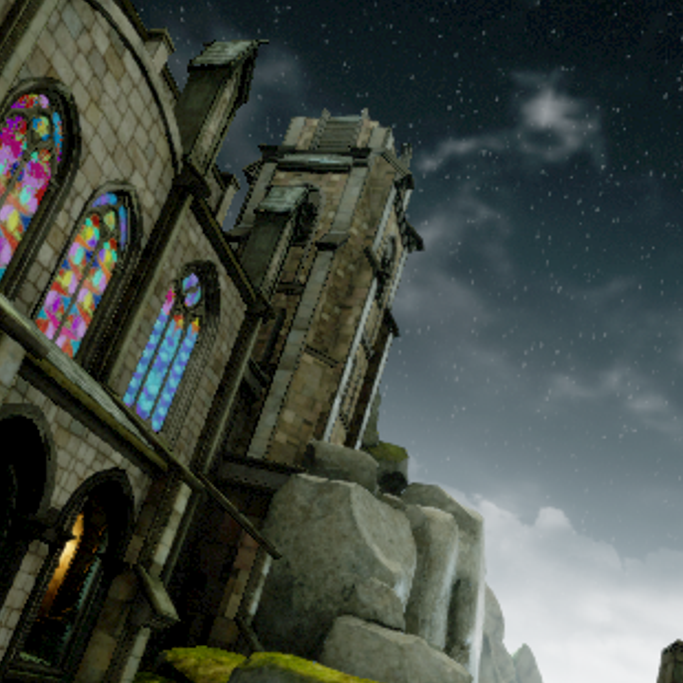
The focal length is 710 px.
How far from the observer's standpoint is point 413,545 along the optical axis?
23500mm

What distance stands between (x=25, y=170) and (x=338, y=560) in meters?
15.0

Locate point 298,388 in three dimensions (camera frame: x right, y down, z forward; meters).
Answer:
(-1.69, 1.87, 25.71)

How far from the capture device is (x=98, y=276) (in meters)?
17.8

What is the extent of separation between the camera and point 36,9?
13.3 metres

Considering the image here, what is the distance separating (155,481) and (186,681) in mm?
5114

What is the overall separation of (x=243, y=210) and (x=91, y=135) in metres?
15.2

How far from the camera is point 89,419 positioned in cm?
1204

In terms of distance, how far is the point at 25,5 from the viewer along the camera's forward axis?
13210 millimetres

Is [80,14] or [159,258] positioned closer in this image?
[80,14]

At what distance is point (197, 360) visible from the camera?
21.6 meters

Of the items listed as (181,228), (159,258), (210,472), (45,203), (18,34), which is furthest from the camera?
(210,472)

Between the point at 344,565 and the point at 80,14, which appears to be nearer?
the point at 80,14

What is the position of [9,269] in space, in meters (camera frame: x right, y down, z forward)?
(-6.72, -1.38, 13.91)

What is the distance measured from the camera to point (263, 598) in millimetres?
20617

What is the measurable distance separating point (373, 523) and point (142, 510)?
33.7 ft

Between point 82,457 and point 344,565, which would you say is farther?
point 344,565

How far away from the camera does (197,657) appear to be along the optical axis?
1640 cm

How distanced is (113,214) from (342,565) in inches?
469

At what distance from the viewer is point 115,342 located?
1663 centimetres

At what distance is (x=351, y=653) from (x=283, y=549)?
13.4ft

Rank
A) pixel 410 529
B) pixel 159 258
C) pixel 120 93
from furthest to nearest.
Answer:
pixel 410 529 → pixel 159 258 → pixel 120 93

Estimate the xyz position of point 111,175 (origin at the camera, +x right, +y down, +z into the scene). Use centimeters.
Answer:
(-539, -373, 1646)
